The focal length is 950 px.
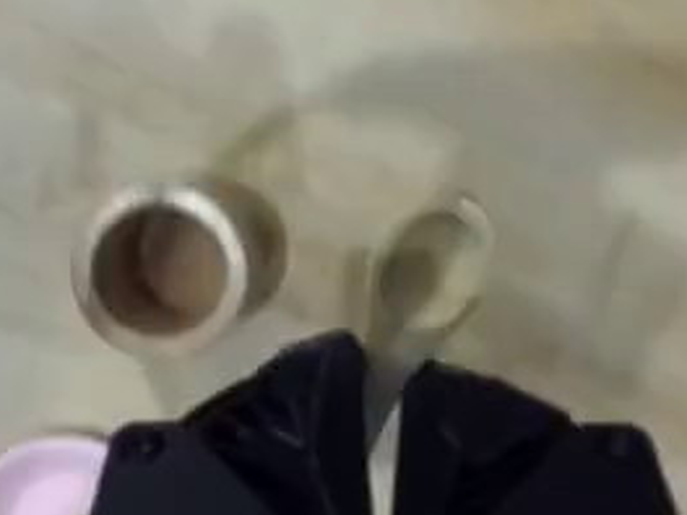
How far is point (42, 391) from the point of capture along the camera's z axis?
37.5cm

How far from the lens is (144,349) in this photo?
31.6 centimetres

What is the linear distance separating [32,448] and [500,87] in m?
0.226

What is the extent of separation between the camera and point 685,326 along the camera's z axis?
376 mm

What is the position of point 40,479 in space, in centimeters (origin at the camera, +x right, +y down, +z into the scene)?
(-11.9, 8.8, 37.3)

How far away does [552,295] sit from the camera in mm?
374

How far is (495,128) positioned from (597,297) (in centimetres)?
7.8

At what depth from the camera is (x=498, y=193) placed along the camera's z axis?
368 millimetres

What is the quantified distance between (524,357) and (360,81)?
0.412 feet

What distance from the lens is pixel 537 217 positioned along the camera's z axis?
0.370 meters

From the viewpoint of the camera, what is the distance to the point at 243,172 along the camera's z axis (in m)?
0.366

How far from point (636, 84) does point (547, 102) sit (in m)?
0.035

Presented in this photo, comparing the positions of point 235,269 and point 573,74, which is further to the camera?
point 573,74

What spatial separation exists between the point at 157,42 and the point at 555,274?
176 mm

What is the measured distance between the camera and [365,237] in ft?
1.213

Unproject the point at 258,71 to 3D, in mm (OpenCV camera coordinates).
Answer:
(-31, -70, 362)

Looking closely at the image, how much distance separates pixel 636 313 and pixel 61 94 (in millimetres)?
237

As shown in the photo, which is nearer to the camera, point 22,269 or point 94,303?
point 94,303

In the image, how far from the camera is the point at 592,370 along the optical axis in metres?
0.377

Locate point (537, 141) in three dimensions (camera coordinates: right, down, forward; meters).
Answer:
(0.075, -0.044, 0.367)
